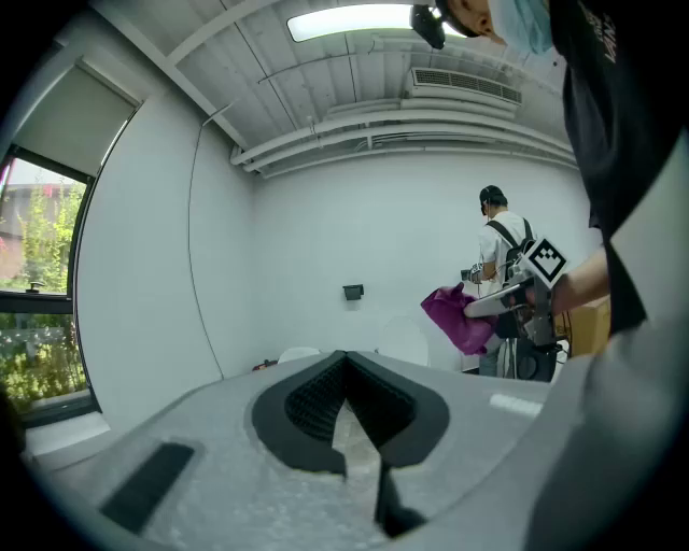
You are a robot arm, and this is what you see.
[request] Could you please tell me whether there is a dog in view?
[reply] No, there is no dog in view.
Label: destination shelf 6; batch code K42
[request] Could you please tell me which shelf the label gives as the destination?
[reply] Shelf 6
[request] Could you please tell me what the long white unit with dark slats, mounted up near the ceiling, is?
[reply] An air conditioning unit
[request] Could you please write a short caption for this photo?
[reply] Gripper-camera view of a white room
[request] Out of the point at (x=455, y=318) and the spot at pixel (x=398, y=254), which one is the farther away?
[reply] The spot at pixel (x=398, y=254) sits farther back.
